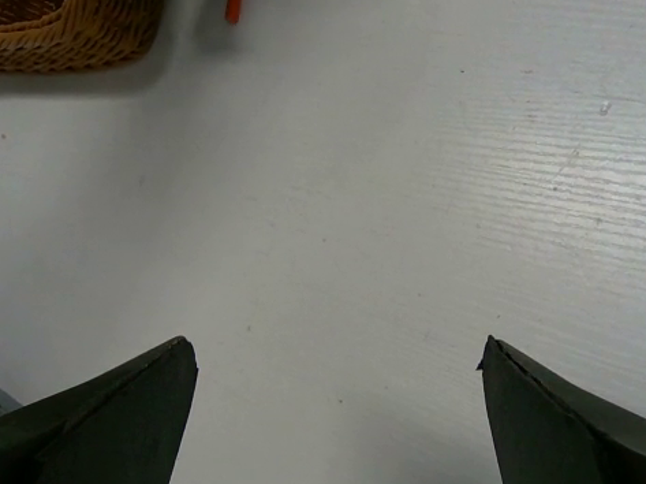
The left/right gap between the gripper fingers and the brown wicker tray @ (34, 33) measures 20.5 cm to the left.
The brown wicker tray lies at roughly 34.0 cm from the camera.
